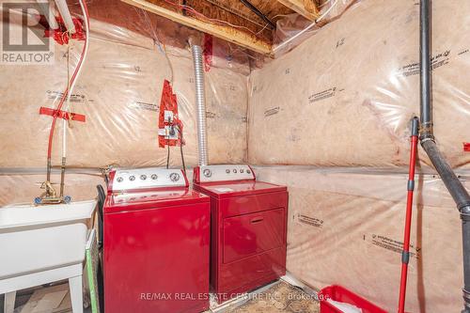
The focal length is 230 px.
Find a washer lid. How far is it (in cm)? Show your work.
Location: (152, 199)
Edge pixels: (104, 203), (208, 196)
Apparent span = sqrt((208 - 104)**2 + (203 - 196)**2) = 104 px
Actual span ~ 70.6 cm
Distance from the camera = focal length * actual span / apparent span = 230 * 70.6 / 104 = 156.1 cm
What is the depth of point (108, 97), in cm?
198.9
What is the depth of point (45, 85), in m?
1.80
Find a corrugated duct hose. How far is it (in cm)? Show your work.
Location: (200, 104)
Edge pixels: (196, 45), (203, 165)
Apparent span = sqrt((203 - 196)**2 + (165 - 45)**2) = 120 px
Actual span ~ 120.8 cm
Distance from the camera = focal length * actual span / apparent span = 230 * 120.8 / 120 = 231.5 cm
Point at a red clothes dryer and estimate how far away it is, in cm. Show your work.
Location: (243, 228)
Edge pixels: (235, 165), (251, 289)
Apparent span = sqrt((251 - 235)**2 + (289 - 165)**2) = 125 px
Actual span ~ 102.8 cm
Distance from the camera = focal length * actual span / apparent span = 230 * 102.8 / 125 = 189.2 cm
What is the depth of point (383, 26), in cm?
155.4
